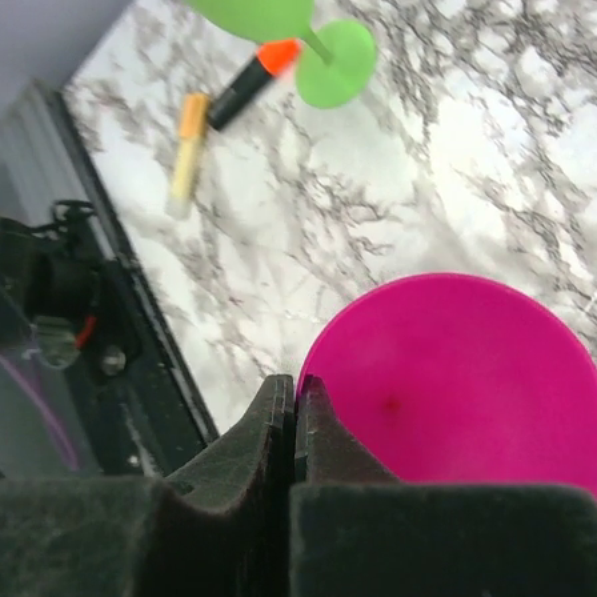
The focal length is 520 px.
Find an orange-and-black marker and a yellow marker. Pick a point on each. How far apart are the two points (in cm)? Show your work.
Orange-and-black marker: pixel (275, 56), depth ≈ 44.9 cm
Yellow marker: pixel (191, 129), depth ≈ 48.6 cm
Difference in the image plane ≈ 9.6 cm
Depth difference = 48.6 − 44.9 = 3.7 cm
Total distance = √(difference in the image plane² + depth difference²) = √(9.6² + 3.7²) = 10.3 cm
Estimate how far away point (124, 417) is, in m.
0.513
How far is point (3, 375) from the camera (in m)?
0.613
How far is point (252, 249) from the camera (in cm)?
46.0
